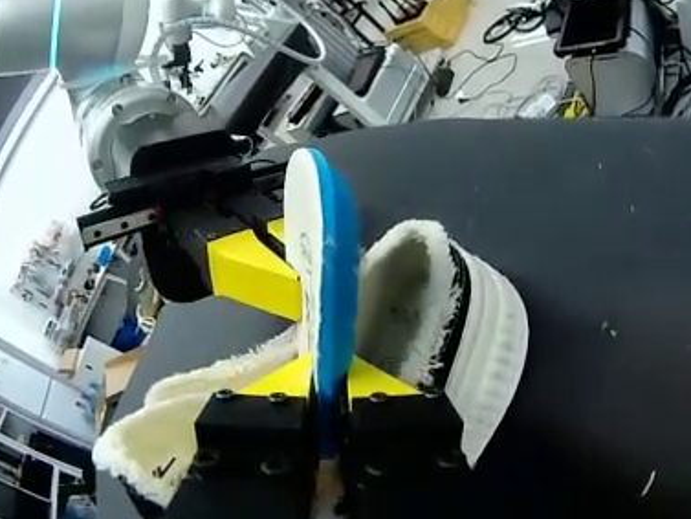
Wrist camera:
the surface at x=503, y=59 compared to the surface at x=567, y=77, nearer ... the surface at x=567, y=77
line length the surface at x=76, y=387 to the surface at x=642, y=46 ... 454 cm
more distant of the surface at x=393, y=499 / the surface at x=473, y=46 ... the surface at x=473, y=46
